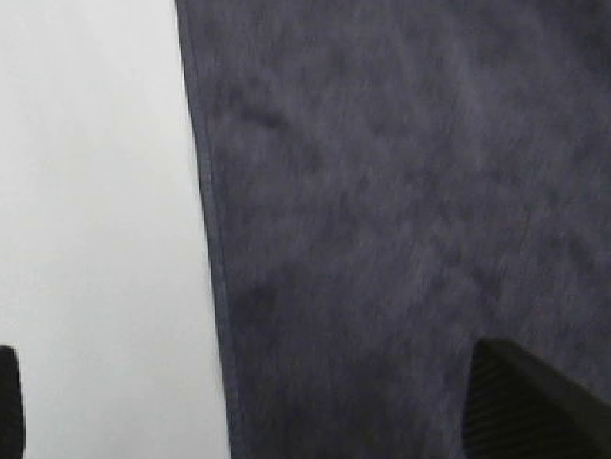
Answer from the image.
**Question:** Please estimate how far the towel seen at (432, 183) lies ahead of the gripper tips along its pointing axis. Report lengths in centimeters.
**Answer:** About 17.2 cm, forward only.

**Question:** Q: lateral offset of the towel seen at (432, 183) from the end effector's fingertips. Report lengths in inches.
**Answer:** It comes to 3.2 in right.

